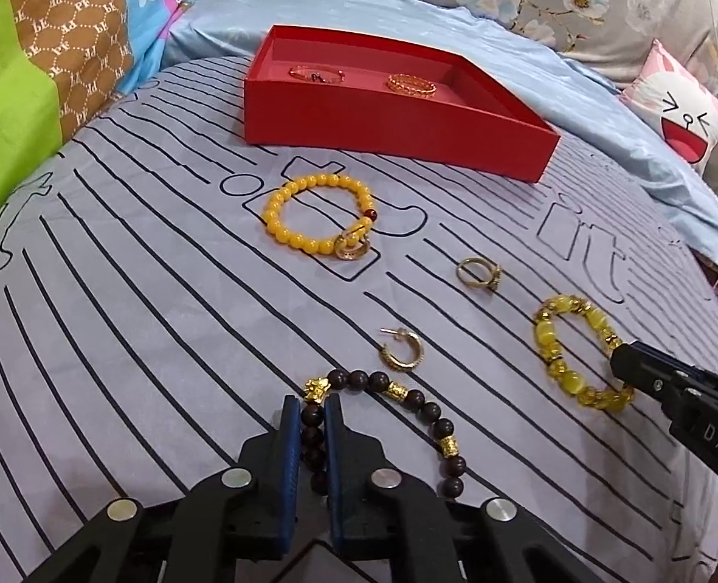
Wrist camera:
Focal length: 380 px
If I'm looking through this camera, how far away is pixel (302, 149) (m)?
approximately 0.246 m
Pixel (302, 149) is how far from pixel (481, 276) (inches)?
approximately 5.8 in
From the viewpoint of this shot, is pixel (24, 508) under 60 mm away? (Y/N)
N
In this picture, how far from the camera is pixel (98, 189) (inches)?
approximately 7.2 in
